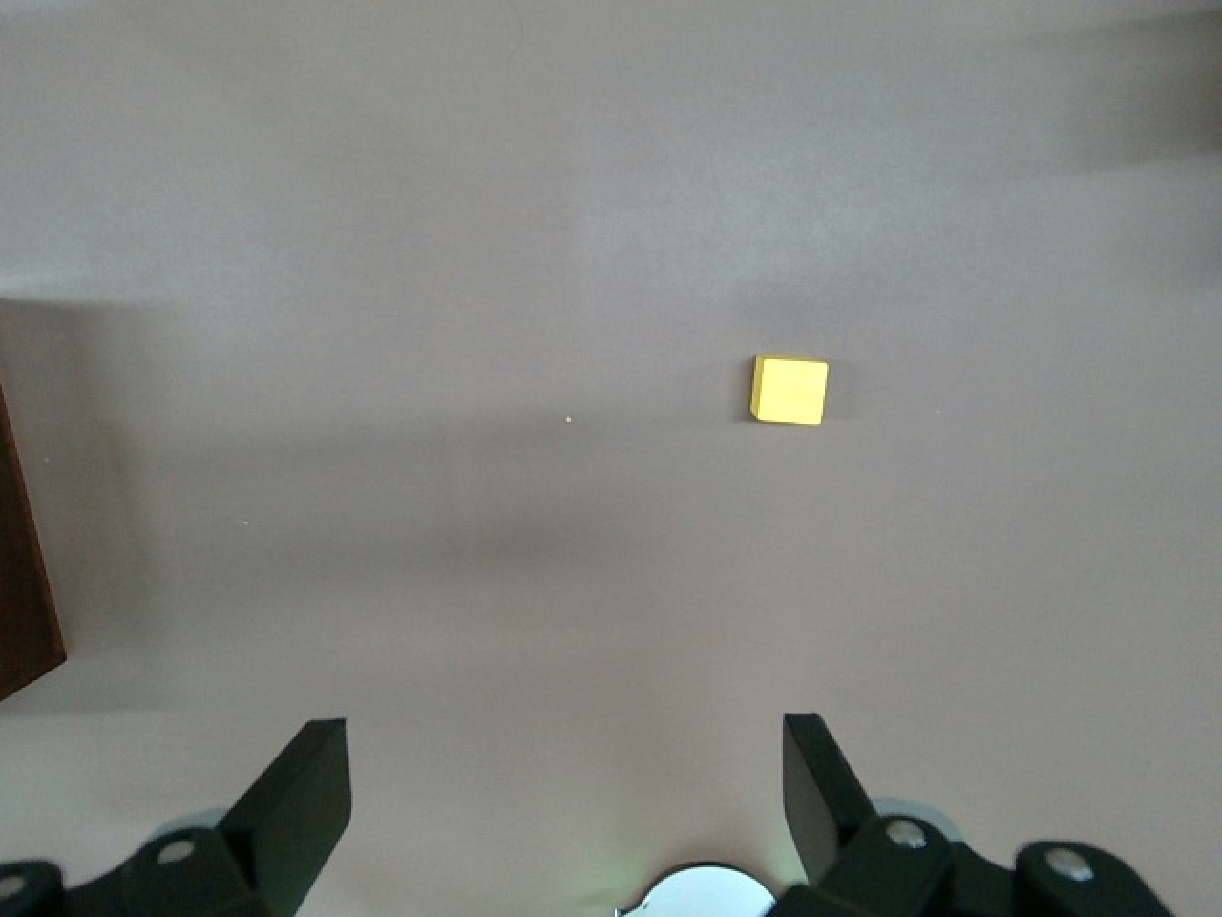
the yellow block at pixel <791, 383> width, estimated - 5.5 centimetres
